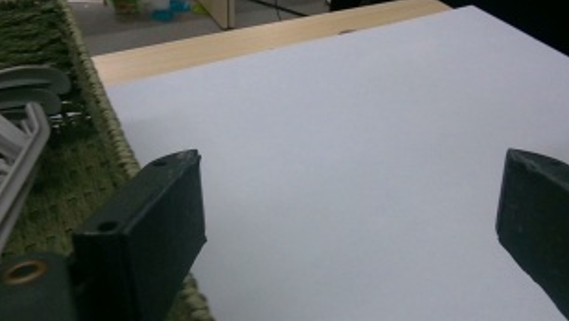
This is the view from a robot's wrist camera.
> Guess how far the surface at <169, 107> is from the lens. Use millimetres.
390 mm or so.
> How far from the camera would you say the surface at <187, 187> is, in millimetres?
Somewhere near 90 mm.
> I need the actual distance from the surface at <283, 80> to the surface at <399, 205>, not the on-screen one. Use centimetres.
They're about 19.7 cm apart.
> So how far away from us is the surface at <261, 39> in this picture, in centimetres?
53.9 cm, roughly.
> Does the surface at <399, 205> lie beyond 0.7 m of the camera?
no
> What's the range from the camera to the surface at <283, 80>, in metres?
I'd say 0.443 m.
